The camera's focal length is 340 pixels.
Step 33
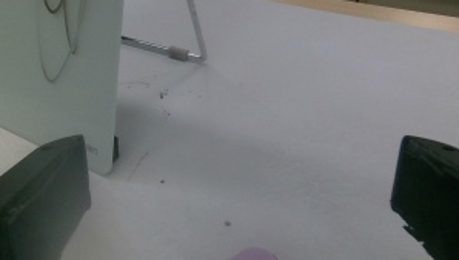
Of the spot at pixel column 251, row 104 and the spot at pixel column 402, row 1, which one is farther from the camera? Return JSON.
{"answer": "spot at pixel column 402, row 1"}
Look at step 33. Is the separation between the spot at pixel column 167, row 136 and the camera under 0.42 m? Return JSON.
{"answer": true}
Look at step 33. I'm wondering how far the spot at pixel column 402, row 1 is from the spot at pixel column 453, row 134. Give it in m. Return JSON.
{"answer_m": 1.307}
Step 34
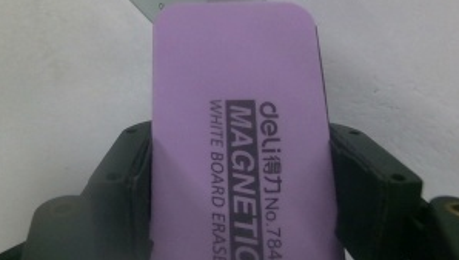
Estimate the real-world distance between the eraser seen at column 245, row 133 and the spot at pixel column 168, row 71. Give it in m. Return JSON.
{"answer_m": 0.027}
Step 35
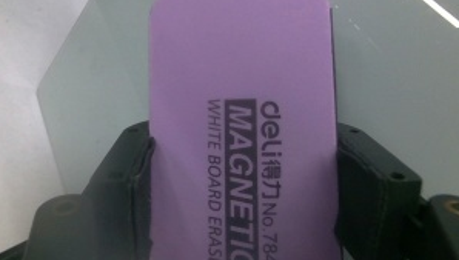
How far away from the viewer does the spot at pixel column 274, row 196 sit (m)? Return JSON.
{"answer_m": 0.086}
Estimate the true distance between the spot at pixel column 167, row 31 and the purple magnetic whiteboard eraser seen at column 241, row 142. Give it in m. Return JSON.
{"answer_m": 0.037}
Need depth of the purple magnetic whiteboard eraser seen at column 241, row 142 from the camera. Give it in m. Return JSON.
{"answer_m": 0.087}
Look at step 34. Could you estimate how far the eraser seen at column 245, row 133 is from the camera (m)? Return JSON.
{"answer_m": 0.089}
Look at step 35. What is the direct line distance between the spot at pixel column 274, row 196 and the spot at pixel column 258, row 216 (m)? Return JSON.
{"answer_m": 0.007}
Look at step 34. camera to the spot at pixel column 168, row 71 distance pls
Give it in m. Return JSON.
{"answer_m": 0.092}
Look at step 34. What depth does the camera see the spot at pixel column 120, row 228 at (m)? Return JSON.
{"answer_m": 0.071}
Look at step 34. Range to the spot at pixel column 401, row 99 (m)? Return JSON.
{"answer_m": 0.189}
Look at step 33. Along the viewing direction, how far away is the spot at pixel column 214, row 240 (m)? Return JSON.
{"answer_m": 0.164}
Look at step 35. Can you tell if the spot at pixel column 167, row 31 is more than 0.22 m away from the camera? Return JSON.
{"answer": false}
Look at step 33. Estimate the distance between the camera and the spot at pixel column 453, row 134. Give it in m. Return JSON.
{"answer_m": 0.236}
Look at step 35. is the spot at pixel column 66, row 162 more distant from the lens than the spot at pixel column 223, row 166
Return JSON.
{"answer": true}
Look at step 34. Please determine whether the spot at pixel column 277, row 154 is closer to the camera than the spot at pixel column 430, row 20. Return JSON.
{"answer": true}
